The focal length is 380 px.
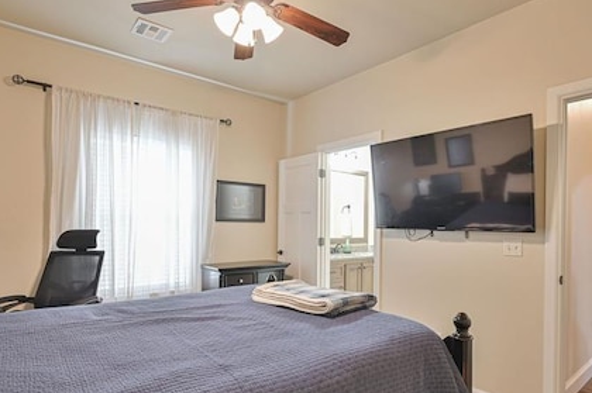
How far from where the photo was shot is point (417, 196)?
9.97 feet

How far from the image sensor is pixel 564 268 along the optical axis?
7.83 feet

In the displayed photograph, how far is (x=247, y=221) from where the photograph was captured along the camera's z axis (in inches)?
175

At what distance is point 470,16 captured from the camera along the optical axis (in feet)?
9.11

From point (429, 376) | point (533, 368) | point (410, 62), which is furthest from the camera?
point (410, 62)

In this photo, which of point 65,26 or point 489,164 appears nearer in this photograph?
point 489,164

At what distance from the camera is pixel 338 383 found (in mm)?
1139

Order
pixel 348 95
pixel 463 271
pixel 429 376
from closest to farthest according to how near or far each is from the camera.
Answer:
1. pixel 429 376
2. pixel 463 271
3. pixel 348 95

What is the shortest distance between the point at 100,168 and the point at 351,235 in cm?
336

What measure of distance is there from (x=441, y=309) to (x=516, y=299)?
0.58 meters

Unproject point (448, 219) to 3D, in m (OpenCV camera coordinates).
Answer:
(1.17, 0.18, 2.82)

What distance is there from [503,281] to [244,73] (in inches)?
120

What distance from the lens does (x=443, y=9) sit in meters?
2.69

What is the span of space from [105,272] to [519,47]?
3720 mm

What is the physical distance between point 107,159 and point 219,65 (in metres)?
1.36

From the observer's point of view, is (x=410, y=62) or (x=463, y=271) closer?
(x=463, y=271)

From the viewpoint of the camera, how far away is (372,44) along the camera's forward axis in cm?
322

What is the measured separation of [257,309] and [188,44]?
2439mm

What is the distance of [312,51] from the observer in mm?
3417

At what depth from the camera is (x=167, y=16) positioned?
2911mm

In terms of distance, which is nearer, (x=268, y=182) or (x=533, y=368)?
(x=533, y=368)

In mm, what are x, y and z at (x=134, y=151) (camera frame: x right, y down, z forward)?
(-1482, -399, 3584)

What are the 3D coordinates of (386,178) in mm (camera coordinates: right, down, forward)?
(806, -148, 3293)
